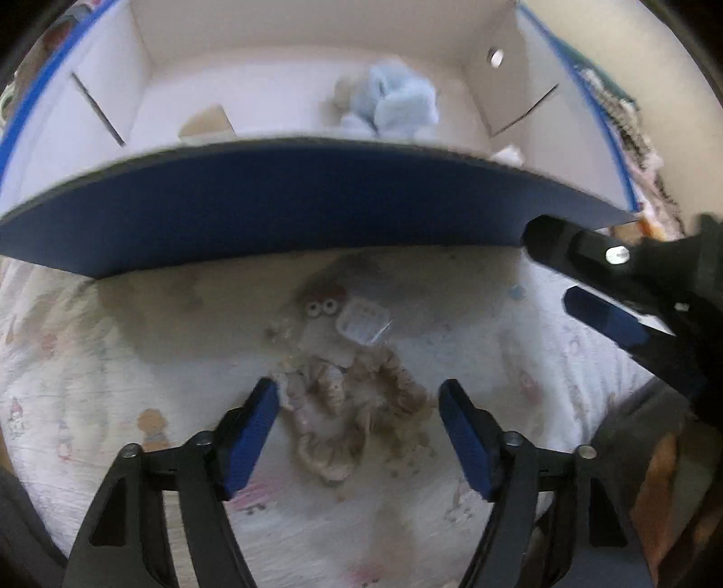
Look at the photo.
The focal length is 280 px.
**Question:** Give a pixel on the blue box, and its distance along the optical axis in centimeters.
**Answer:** (316,208), 9.2 centimetres

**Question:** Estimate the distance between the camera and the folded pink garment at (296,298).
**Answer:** not in view

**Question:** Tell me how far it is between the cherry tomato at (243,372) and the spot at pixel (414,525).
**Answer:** not in this picture

